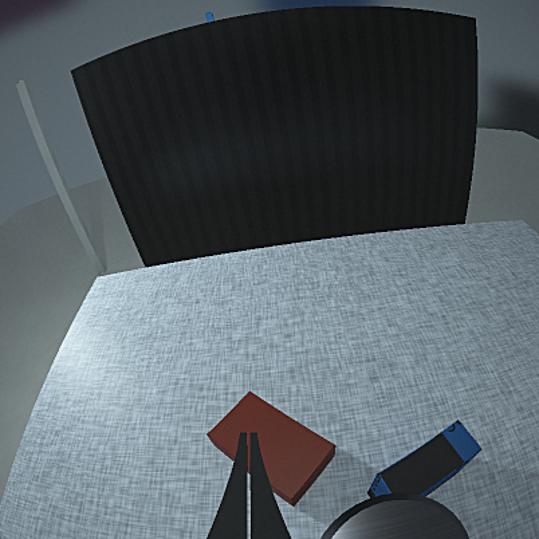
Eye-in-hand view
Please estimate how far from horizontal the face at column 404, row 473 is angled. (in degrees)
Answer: Approx. 0°
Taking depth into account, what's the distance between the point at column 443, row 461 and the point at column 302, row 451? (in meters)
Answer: Approx. 0.10 metres
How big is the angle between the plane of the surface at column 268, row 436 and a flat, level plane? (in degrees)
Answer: Approx. 0°
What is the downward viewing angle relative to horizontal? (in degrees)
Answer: Approx. 36°
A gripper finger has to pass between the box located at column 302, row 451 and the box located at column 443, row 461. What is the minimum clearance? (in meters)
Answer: Approx. 0.04 metres
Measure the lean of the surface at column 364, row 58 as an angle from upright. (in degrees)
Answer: Approx. 0°
